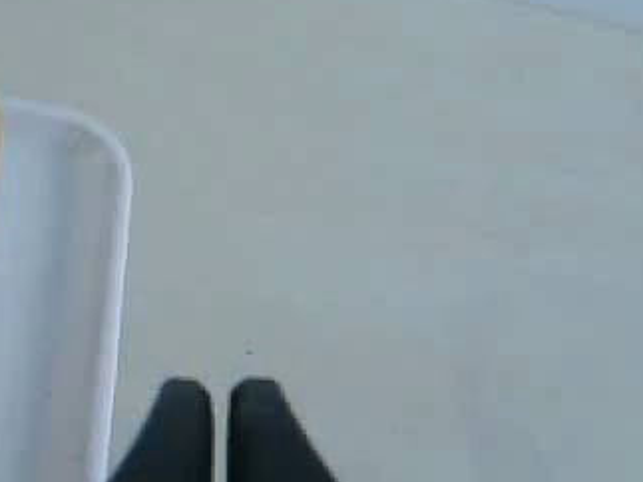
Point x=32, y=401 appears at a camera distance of 33 centimeters.
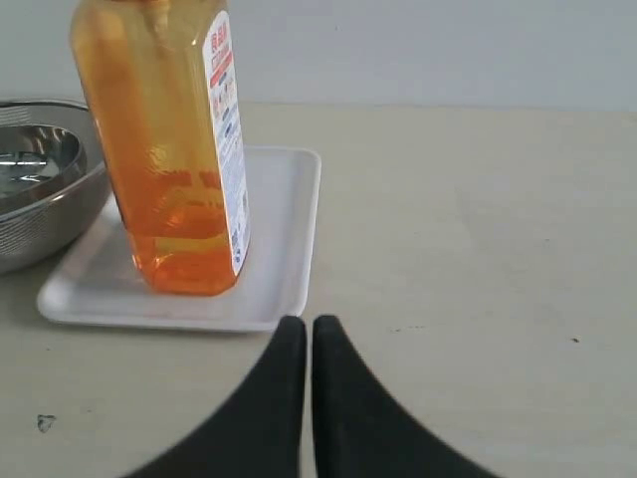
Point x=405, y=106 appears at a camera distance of 67 centimeters.
